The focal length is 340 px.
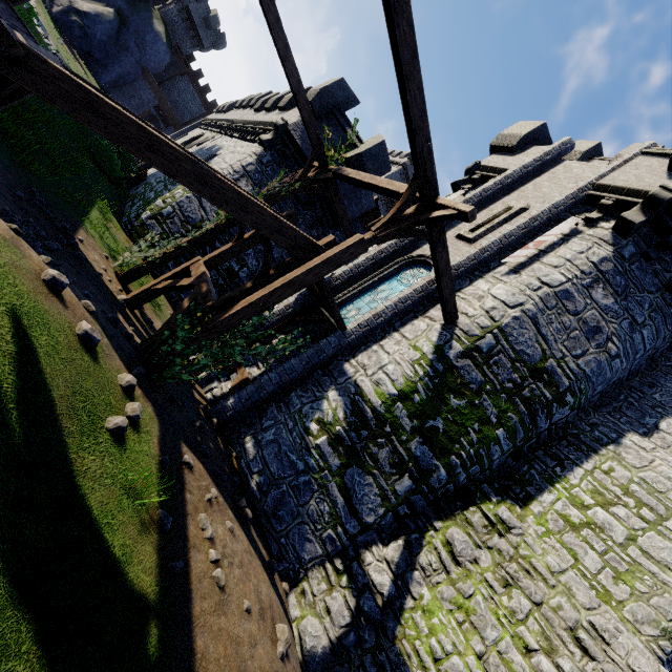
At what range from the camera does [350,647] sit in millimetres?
6895

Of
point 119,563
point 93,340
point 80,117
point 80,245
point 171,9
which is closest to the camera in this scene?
point 119,563

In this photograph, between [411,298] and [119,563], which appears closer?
[119,563]

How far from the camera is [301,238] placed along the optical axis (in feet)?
24.9

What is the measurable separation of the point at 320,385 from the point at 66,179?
11.3m

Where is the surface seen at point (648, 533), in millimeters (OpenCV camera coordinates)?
(6951, 4404, 7477)

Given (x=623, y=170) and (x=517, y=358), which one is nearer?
(x=517, y=358)

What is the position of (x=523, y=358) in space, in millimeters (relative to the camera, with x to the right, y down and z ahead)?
(4946, 596, 8867)

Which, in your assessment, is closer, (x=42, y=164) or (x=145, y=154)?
(x=145, y=154)

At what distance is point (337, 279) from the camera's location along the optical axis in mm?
12055

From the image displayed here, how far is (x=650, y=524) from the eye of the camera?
7574 millimetres

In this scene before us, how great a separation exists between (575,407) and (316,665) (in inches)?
349

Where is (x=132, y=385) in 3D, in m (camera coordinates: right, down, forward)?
(-3.12, 0.76, 5.15)

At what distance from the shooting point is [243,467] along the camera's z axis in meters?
8.32

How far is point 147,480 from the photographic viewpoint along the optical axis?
4.59m

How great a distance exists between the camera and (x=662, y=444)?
855 cm

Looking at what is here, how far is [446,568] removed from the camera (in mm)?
7633

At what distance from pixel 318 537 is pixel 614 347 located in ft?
30.0

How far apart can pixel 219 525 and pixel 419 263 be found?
9954 millimetres

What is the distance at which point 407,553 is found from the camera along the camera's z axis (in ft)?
26.0

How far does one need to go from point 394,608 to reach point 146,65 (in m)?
57.0

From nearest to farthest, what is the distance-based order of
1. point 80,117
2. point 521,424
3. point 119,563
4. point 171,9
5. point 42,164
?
point 119,563
point 80,117
point 521,424
point 42,164
point 171,9

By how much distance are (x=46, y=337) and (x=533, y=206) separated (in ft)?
45.2
